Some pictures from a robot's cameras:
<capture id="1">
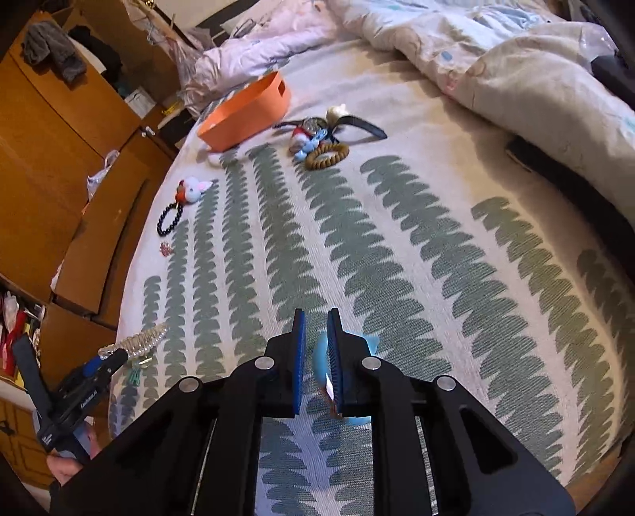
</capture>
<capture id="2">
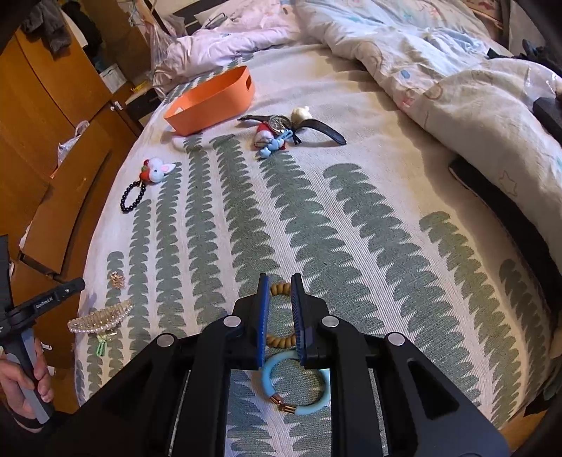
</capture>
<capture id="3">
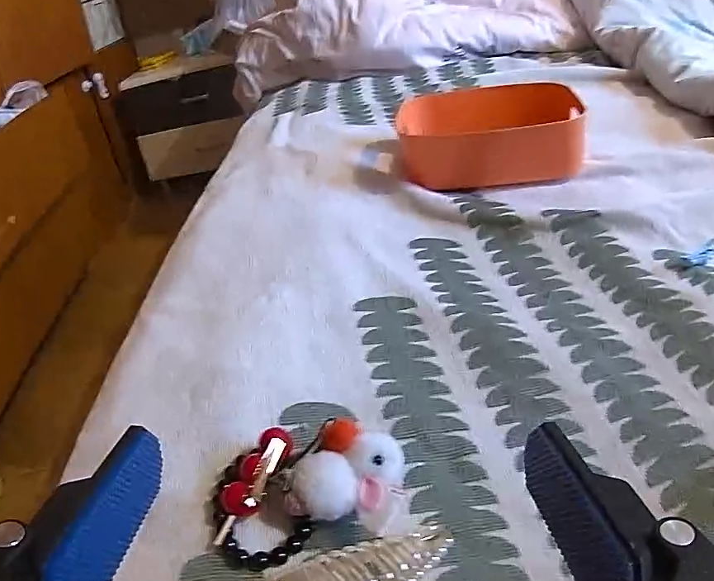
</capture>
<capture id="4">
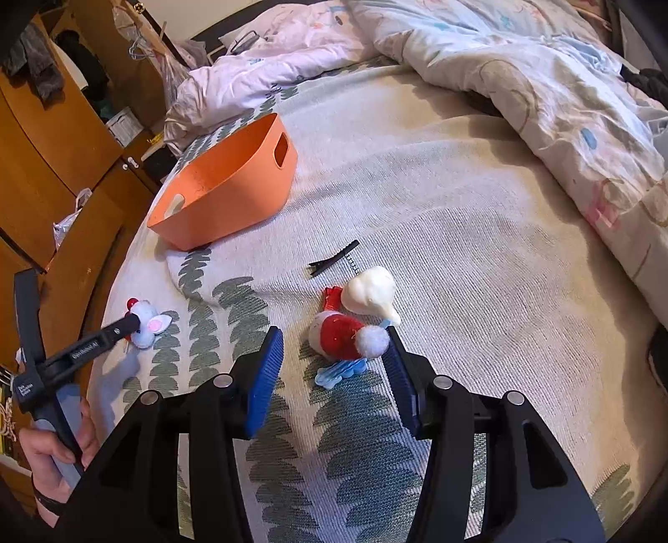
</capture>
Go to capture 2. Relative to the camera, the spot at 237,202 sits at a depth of 0.259 meters.
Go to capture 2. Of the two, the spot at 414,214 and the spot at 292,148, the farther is the spot at 292,148.
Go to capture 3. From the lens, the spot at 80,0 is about 1.175 meters away.
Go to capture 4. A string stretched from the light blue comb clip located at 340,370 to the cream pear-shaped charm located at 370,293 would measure 0.047 meters.
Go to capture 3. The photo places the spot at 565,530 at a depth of 0.085 meters.
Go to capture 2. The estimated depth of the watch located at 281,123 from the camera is 0.308 meters.
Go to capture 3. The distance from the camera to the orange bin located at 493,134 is 0.446 meters.
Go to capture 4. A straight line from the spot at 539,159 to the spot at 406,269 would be 0.184 meters long.
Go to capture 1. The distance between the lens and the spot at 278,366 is 0.076 meters.
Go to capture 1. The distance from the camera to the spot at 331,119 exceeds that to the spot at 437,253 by 0.130 meters.
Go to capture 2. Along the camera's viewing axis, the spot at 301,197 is 0.230 meters out.
